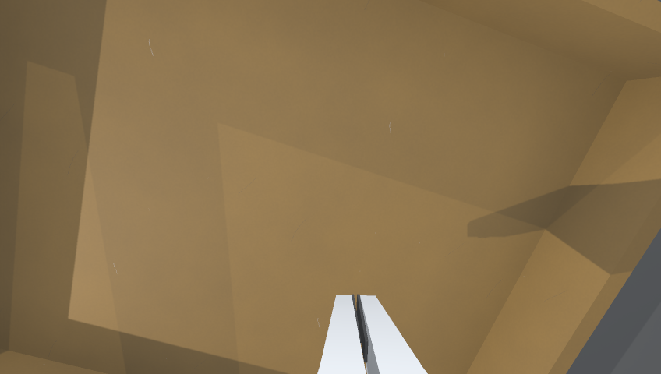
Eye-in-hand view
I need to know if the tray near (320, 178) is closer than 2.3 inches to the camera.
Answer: No.
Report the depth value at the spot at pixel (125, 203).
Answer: Around 4.7 inches.
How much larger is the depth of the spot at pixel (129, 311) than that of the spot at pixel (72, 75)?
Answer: Around 1.0 inches.
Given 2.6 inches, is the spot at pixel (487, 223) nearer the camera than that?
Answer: No.
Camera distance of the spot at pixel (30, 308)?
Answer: Around 5.1 inches.
